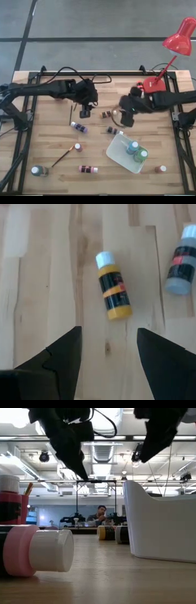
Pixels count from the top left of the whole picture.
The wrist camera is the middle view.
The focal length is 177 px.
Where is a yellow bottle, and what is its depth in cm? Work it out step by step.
Position in the image: (113, 285)
Opposite edges: (104, 251), (121, 318)
Size in pixels = √((121 - 104)² + (318 - 251)²) = 69 px
Physical size ≈ 10.2 cm
Distance from the camera = focal length × physical size / size in pixels = 177 × 10.2 / 69 = 26.2 cm
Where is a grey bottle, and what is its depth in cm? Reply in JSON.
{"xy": [183, 258], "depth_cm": 24.0}
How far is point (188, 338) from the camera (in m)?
0.248
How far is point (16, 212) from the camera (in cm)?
32.3
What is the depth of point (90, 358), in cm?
25.5
